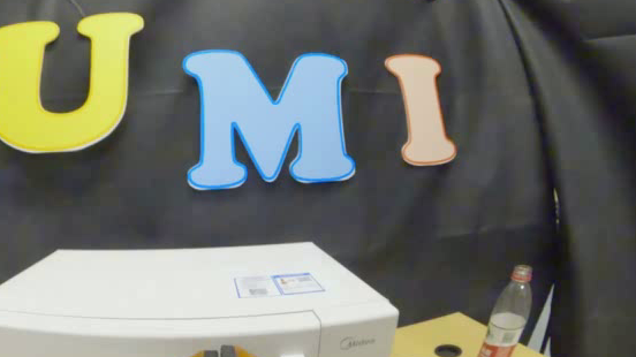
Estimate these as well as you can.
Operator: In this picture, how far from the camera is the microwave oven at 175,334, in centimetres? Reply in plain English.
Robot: From the lens, the microwave oven at 175,334 is about 25.9 centimetres away.
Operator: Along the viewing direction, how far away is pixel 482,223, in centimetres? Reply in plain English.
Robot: The distance between the lens and pixel 482,223 is 93.9 centimetres.
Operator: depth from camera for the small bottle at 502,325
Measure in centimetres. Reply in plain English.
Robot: Measured from the camera, the small bottle at 502,325 is 50.5 centimetres away.
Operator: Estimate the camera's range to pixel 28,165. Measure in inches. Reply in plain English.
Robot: Pixel 28,165 has a depth from the camera of 21.0 inches.
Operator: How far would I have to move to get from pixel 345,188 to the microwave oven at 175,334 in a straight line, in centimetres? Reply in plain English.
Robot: The distance separating pixel 345,188 and the microwave oven at 175,334 is roughly 59.4 centimetres.
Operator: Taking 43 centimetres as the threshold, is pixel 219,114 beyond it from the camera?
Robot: yes
